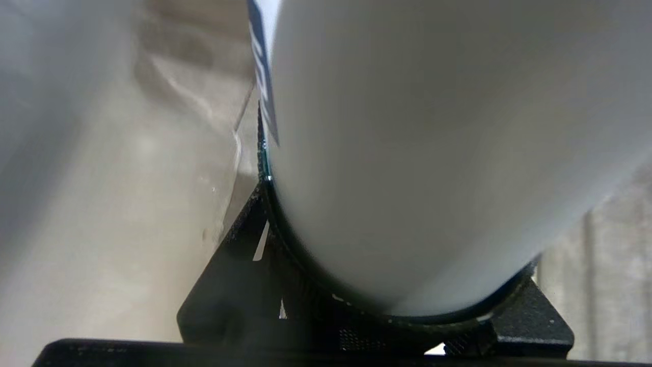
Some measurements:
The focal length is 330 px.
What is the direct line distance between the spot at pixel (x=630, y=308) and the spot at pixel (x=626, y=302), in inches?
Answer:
0.3 inches
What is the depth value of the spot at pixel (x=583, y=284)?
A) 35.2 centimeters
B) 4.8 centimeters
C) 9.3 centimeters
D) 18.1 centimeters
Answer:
A
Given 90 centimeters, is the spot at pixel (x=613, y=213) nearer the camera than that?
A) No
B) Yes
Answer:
B
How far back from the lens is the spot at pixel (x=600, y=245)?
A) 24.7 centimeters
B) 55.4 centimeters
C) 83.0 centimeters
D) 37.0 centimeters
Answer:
D
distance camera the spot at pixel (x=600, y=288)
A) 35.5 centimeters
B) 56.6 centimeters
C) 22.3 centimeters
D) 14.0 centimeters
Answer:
A
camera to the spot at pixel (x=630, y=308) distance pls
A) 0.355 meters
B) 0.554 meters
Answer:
A
